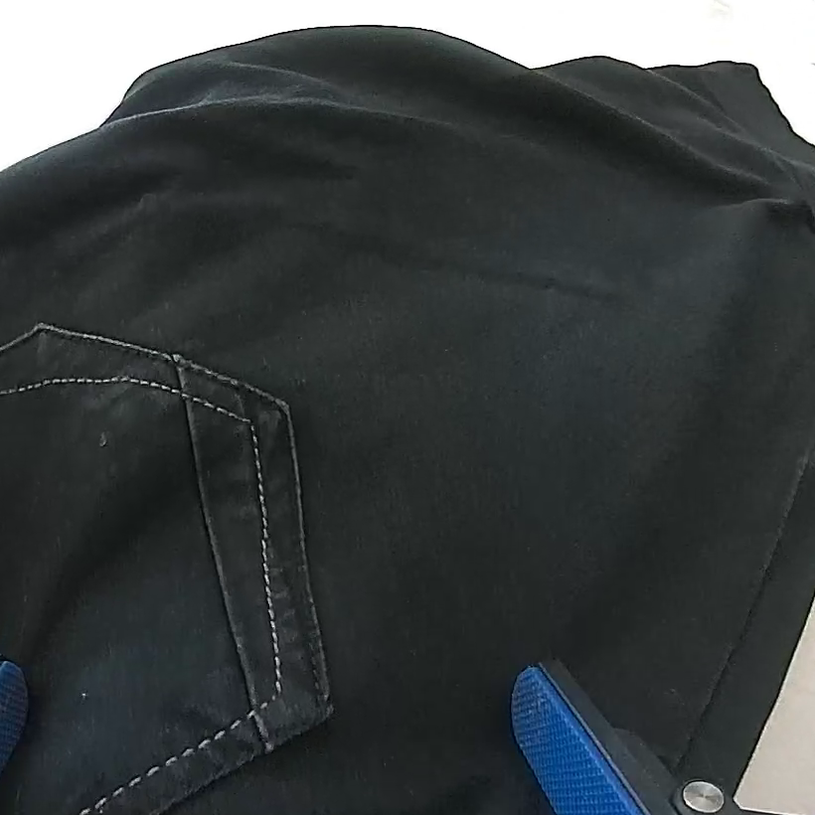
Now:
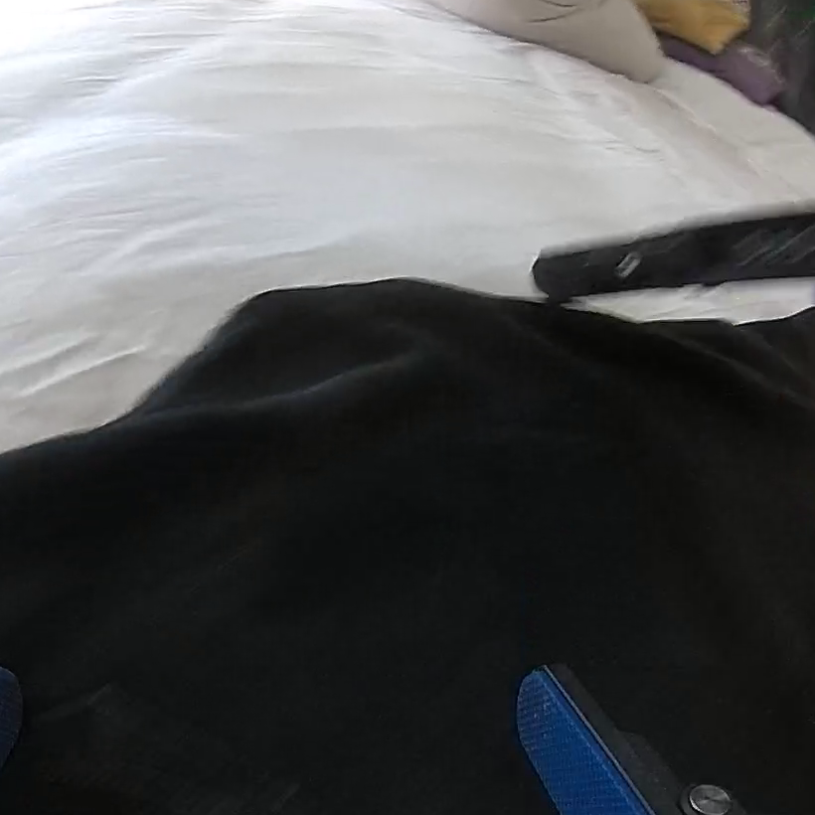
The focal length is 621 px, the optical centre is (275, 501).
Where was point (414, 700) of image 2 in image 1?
[300, 349]
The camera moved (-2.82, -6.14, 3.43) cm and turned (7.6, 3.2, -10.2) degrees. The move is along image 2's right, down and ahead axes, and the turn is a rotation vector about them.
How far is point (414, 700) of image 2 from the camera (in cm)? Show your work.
Match in image 1: (300, 349)
Lens distortion: too large to triangulate
Depth by eye ≈ 12.9 cm
